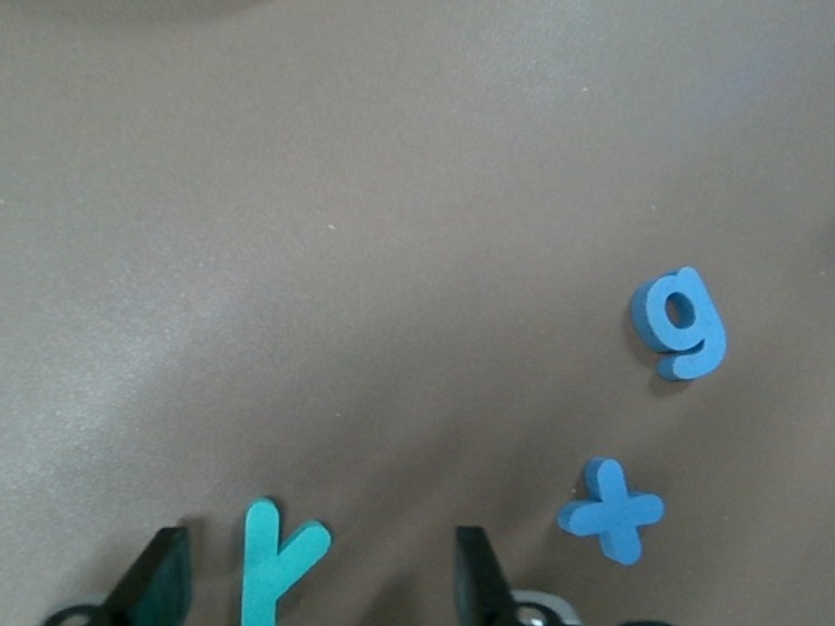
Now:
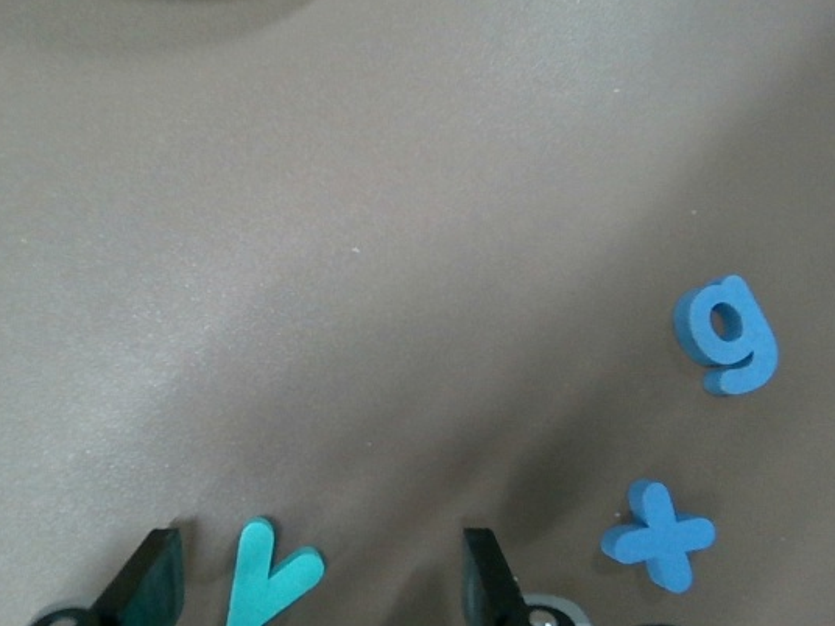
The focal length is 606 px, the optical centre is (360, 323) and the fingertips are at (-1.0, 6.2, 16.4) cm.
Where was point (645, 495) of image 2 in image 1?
[600, 472]
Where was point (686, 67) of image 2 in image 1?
[650, 71]
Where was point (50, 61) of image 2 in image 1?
[35, 26]
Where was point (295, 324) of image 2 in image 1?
[270, 296]
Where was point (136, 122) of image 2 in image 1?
[119, 91]
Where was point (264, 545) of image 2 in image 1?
[270, 522]
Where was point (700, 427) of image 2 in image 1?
[653, 409]
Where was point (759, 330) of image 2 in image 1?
[710, 320]
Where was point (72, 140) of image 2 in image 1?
[54, 105]
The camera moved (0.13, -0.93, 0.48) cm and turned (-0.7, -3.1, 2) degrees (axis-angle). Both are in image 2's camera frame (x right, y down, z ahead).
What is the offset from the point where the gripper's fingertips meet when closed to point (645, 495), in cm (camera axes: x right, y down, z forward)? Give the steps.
Match in image 1: (600, 472)
Lens distortion: small
Corrected for the turn = (600, 472) rotated by (0.7, 3.1, -2) degrees = (643, 458)
Parallax in y = 458 − 495 = -37 px
Pixels from centre = 458 − 323 = 135 px
Depth = (focal length × move down − pixels from centre × move ahead) / parallax = (606 × (-0.93) − 135 × 0.48) / (-37) = (-563.58 − 64.8) / (-37) = -628.38 / (-37) = 17.0 cm
Right of the camera = (x − centre x) × depth / focal length = (645 − 360) × 17.0 / 606 = 8.0 cm
Down from the camera = (y − centre y) × depth / focal length = (495 − 323) × 17.0 / 606 = 4.8 cm
From the fingertips = (right, down, depth) − fingertips = (8.0, 4.8, 17.0) − (-1.0, 6.2, 16.4) = (9.0, -1.4, 0.6) cm
Between the fingers? no
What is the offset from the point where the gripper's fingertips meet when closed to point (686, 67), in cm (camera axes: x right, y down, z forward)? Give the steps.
Match in image 1: (650, 71)
Lens distortion: small
Corrected for the turn = (650, 71) rotated by (0.7, 3.1, -2) degrees = (684, 44)
Parallax in y = 44 − 67 = -23 px
Pixels from centre = 44 − 323 = -279 px
Depth = (focal length × move down − pixels from centre × move ahead) / parallax = (606 × (-0.93) − (-279) × 0.48) / (-23) = (-563.58 − (-133.92)) / (-23) = -429.66 / (-23) = 18.7 cm
Right of the camera ≈ 10.2 cm
Down from the camera ≈ -8.0 cm
From the fingertips = (right, down, depth) − fingertips = (10.2, -8.0, 18.7) − (-1.0, 6.2, 16.4) = (11.2, -14.2, 2.3) cm
Between the fingers? no
